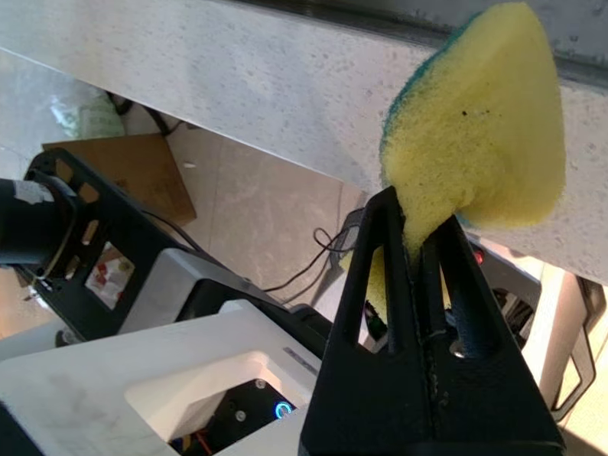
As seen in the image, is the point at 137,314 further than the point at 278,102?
Yes

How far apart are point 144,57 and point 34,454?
0.33 meters

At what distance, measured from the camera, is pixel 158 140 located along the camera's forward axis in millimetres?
1722

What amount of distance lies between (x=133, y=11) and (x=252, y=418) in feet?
1.22

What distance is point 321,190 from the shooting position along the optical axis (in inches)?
55.21

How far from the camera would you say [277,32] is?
353 mm

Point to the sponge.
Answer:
(481, 126)

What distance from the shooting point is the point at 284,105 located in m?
0.36

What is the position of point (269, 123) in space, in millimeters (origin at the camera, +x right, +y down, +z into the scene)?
(-25, -78, 374)

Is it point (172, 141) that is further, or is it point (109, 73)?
point (172, 141)

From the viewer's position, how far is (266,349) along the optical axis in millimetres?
412

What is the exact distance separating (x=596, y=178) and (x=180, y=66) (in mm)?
324

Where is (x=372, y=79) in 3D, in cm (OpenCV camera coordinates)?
(4.5, -9.6, 31.6)

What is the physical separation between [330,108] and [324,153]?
0.103 ft

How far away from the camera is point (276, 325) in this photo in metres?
0.45

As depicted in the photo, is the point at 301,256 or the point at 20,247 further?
the point at 301,256

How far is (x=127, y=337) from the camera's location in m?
0.33

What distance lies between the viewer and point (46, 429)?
230mm
